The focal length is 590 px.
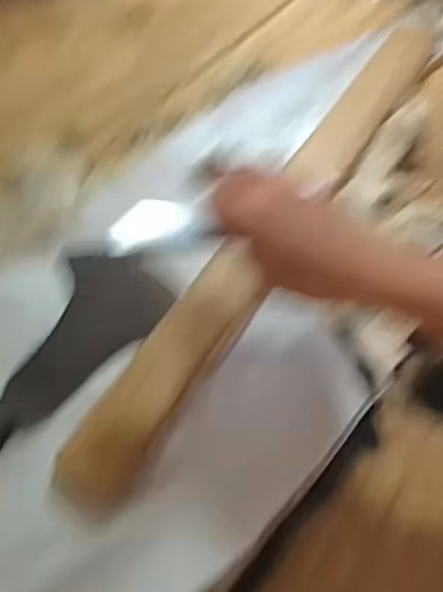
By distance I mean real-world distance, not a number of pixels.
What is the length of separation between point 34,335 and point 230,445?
0.527 feet

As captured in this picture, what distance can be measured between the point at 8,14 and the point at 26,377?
1.313ft

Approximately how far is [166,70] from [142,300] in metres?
0.260

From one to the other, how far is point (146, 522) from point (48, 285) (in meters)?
0.189

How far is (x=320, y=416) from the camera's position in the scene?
1.329 ft

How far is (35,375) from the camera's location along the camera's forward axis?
0.425m

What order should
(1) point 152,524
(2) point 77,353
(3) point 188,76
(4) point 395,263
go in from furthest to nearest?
(3) point 188,76
(2) point 77,353
(1) point 152,524
(4) point 395,263

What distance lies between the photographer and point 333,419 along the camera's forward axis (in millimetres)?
404

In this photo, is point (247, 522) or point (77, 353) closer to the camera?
point (247, 522)

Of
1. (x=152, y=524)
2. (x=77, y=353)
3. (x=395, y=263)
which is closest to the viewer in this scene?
(x=395, y=263)

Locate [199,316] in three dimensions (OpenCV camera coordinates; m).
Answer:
(-0.015, 0.013, 0.420)

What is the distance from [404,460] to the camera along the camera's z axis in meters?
0.389

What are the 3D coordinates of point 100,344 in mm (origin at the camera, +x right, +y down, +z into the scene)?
(-85, 33, 431)

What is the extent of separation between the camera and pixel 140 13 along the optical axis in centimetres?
59.6

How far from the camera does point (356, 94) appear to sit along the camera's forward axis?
0.515 meters

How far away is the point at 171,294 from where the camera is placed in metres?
0.441

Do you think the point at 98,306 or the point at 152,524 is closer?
the point at 152,524

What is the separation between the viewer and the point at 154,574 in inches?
14.16

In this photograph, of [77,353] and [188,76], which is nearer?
[77,353]

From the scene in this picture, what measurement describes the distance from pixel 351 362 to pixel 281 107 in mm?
240

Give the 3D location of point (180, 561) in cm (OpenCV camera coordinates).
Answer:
(-2.3, 15.5, 36.6)

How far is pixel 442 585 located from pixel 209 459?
0.157 meters

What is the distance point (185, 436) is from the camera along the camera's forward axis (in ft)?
1.286
